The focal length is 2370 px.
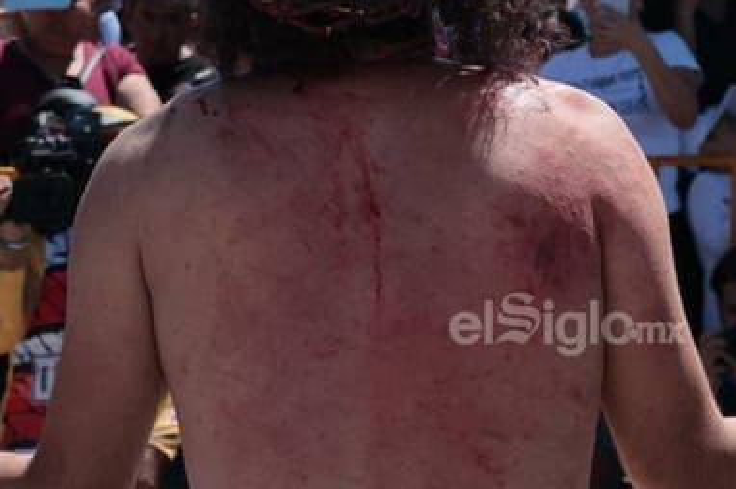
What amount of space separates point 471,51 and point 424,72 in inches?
2.2

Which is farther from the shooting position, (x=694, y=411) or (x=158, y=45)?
(x=158, y=45)

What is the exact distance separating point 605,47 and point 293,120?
15.3 ft

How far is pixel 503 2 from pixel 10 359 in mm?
3757

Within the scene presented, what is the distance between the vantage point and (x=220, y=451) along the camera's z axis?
7.45 ft

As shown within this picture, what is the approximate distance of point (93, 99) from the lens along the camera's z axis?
19.5 feet

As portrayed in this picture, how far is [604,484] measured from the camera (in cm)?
606

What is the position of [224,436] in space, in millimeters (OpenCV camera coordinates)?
(-137, 183, 2263)

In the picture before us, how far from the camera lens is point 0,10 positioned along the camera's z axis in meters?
6.37

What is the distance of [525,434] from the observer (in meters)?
2.25

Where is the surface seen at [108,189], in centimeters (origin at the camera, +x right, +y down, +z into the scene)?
(-25, -5, 227)

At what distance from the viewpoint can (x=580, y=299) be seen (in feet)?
7.36

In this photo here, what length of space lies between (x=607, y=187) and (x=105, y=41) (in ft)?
18.3

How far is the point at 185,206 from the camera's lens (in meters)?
2.24

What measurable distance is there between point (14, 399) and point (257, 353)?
11.9 ft

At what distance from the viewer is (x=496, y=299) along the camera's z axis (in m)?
2.22

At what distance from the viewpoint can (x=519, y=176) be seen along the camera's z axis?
223 cm

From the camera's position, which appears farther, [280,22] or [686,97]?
[686,97]

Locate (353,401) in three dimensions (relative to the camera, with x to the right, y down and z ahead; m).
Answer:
(-0.01, 0.15, 2.23)

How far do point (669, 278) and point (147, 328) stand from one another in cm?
51
